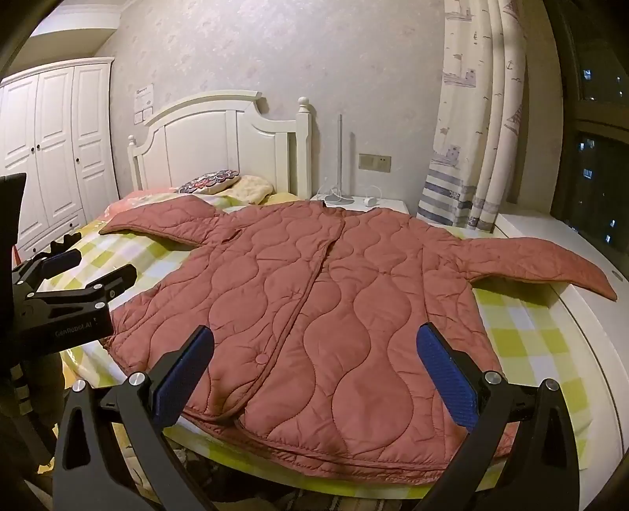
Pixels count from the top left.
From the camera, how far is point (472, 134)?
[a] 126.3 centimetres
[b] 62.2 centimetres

[b]

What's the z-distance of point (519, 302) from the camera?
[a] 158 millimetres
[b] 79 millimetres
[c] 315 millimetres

[c]

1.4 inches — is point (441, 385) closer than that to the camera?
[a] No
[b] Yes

[a]

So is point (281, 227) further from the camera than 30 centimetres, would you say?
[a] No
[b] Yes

[b]

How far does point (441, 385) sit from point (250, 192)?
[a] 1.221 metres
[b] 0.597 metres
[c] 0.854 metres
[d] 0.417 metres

[a]

